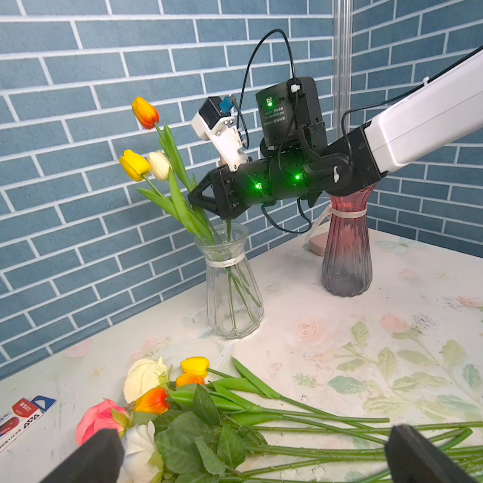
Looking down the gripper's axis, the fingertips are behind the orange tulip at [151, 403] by 7 inches.
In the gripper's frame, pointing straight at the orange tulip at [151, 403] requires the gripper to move down.
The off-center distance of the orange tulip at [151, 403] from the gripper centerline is 5 inches to the left.
